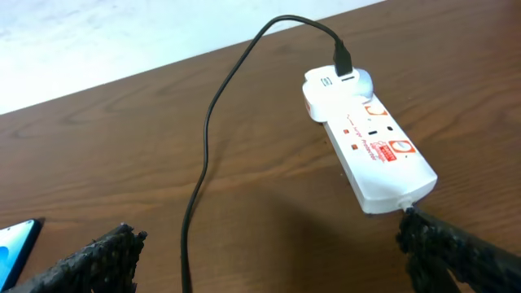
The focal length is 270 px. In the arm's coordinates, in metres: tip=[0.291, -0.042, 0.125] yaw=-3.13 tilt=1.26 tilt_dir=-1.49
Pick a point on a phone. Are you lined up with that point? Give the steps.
Phone: pixel (19, 235)
Spot straight below the gripper: below the picture
Gap right in the picture ≈ -0.310 m
Gap up in the picture ≈ 0.103 m
Picture right, in the arm's axes = (cos(yaw), sin(yaw)) = (cos(-3.13), sin(-3.13)) = (-1.000, -0.012)
Picture up, in the arm's axes = (-sin(yaw), cos(yaw)) = (0.012, -1.000)
Move = gap right * picture right + gap up * picture up = -0.310 * (-1.000, -0.012) + 0.103 * (0.012, -1.000) = (0.311, -0.099) m
Goal = tip + move = (0.291, -0.042) + (0.311, -0.099) = (0.602, -0.141) m
Distance to move = sqrt(0.311^2 + (-0.099)^2) = 0.326 m
Lined up (within 0.02 m)? 0.326 >= 0.02, so no
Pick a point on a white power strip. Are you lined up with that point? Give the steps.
White power strip: pixel (391, 175)
Spot straight below the gripper: below the picture
Gap right in the picture ≈ 0.090 m
Gap up in the picture ≈ 0.098 m
Picture right, in the arm's axes = (cos(yaw), sin(yaw)) = (cos(-3.13), sin(-3.13)) = (-1.000, -0.012)
Picture up, in the arm's axes = (-sin(yaw), cos(yaw)) = (0.012, -1.000)
Move = gap right * picture right + gap up * picture up = 0.090 * (-1.000, -0.012) + 0.098 * (0.012, -1.000) = (-0.089, -0.099) m
Goal = tip + move = (0.291, -0.042) + (-0.089, -0.099) = (0.202, -0.141) m
Distance to move = sqrt((-0.089)^2 + (-0.099)^2) = 0.133 m
Lined up (within 0.02 m)? 0.133 >= 0.02, so no
